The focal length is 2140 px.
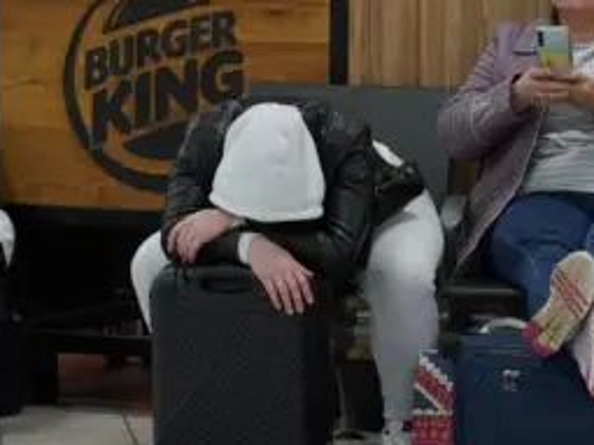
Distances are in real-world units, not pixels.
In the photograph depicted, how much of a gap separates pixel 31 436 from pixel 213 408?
3.63 ft

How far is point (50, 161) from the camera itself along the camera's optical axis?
608 centimetres

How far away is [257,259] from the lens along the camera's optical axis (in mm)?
4582

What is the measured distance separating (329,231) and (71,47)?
1.57 meters

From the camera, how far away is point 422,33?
18.6ft

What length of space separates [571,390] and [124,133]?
1988 millimetres

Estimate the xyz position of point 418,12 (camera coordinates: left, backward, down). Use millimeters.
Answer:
(-322, -5669, -558)

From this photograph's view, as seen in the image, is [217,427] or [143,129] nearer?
[217,427]

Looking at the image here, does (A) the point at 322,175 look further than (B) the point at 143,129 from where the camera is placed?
No

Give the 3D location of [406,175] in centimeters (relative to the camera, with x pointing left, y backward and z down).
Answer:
(-25, -497, -11)

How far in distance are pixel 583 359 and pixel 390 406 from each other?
657mm

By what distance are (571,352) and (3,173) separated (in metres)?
2.28

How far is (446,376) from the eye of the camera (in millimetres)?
4633

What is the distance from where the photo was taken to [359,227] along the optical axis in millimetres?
4730

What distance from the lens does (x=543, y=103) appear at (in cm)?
490

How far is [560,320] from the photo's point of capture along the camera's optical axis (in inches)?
171

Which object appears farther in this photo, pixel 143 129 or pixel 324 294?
pixel 143 129

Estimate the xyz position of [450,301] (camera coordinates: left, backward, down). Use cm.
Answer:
(-35, -482, 18)

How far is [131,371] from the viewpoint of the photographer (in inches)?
269

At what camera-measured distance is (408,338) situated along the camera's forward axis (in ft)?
15.9

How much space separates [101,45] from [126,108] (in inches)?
7.5
